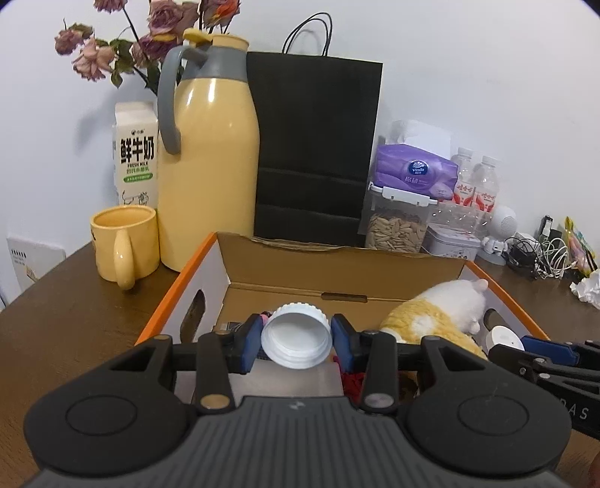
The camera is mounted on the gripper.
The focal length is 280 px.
**Question:** dist the yellow mug at (x=124, y=244) to the open cardboard box at (x=337, y=262) (metres)? Number only.
**Answer:** 0.245

**Question:** Say which is nearer to the lens: the black paper bag at (x=315, y=149) or the yellow-and-white plush toy at (x=438, y=311).
**Answer:** yellow-and-white plush toy

**Question:** Could you check which is nearer to the camera, the white screw cap at (x=293, y=349) or the point at (x=156, y=279)?
**Answer:** white screw cap at (x=293, y=349)

